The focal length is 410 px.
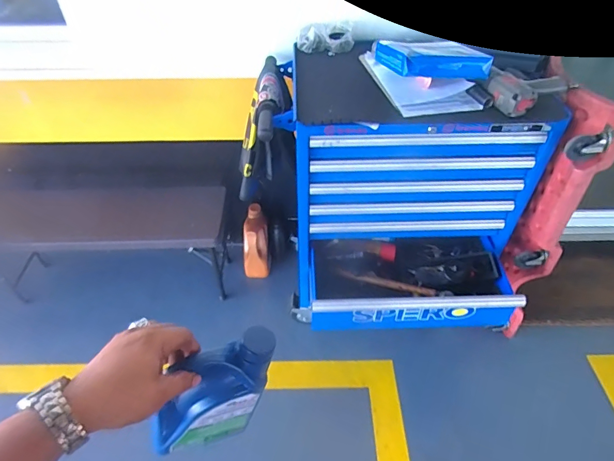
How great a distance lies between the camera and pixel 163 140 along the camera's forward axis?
75.40 inches

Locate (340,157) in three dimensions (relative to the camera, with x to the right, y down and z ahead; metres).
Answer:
(0.089, -0.191, 1.079)

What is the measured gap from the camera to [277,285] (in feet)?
6.128

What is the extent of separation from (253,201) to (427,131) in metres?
0.926

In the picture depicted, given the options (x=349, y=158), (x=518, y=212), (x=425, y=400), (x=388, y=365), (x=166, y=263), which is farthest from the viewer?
(x=166, y=263)

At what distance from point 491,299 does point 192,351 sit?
3.237ft

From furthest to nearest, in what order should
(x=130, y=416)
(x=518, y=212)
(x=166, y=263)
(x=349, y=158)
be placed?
(x=166, y=263) > (x=518, y=212) > (x=349, y=158) > (x=130, y=416)

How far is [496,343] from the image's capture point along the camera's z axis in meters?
1.618

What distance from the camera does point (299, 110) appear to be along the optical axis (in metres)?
1.017

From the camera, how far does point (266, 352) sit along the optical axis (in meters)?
0.451

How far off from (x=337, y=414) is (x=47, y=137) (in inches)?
63.08

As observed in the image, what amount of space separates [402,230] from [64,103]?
54.62 inches

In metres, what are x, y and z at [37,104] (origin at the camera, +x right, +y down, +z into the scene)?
(-1.022, -0.479, 1.558)

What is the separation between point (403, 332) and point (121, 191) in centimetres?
151.0

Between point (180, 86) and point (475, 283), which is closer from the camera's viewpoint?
point (475, 283)

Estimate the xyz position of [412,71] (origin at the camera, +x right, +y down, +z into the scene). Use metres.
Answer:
(0.248, -0.376, 0.968)

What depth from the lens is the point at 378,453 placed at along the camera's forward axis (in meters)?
1.346

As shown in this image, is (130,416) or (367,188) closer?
(130,416)

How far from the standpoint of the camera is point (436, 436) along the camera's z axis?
1.636 metres

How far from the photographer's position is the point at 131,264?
1848 millimetres

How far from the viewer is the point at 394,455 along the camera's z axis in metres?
1.340

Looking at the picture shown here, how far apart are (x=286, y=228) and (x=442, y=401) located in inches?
37.81

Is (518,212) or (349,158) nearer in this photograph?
(349,158)
